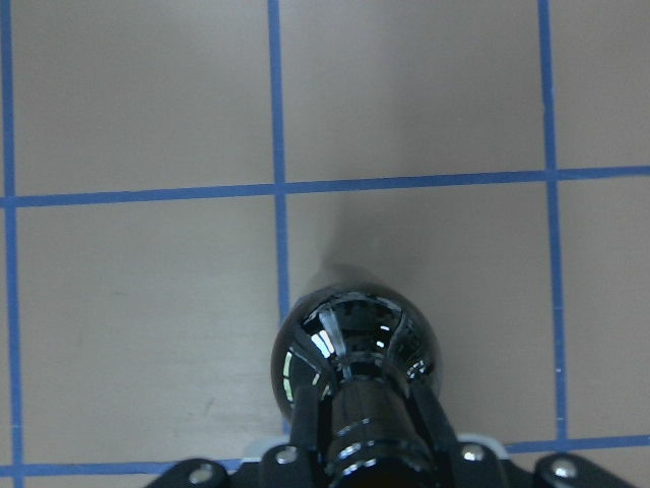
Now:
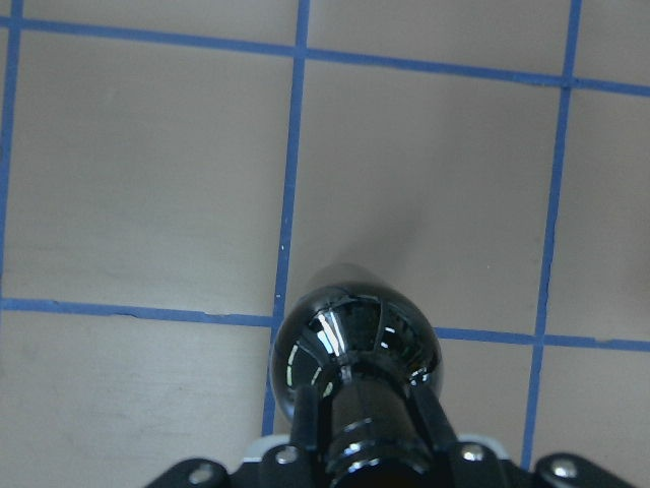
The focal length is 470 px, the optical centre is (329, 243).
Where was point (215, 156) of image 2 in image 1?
[482, 288]
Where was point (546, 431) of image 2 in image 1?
out of view
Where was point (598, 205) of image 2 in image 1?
out of view
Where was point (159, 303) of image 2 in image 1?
hidden
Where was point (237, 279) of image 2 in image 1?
[518, 406]
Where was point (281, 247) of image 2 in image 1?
[557, 369]
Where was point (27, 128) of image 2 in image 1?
[302, 288]
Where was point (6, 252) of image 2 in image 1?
hidden
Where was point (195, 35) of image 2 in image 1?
[447, 175]
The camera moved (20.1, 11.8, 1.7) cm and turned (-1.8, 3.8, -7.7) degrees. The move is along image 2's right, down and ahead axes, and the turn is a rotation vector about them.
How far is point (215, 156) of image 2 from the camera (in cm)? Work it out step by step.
In image 1: (482, 288)
Lens distortion: small
With the camera's turn undone = (482, 288) rotated by (1.8, -3.8, 7.7) degrees = (442, 290)
Disparity in x = 442 - 215 = 227 px
Pixels from centre = 442 - 329 = 113 px
Depth = (focal length * move right - pixels from centre * move ahead) / disparity = (470 * 20.1 - 113 * 1.7) / 227 = (9447 - 192.1) / 227 = 9254.9 / 227 = 40.8 cm
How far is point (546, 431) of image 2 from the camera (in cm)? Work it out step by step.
In image 1: out of view, so can't triangulate
Depth by eye ≈ 43.7 cm
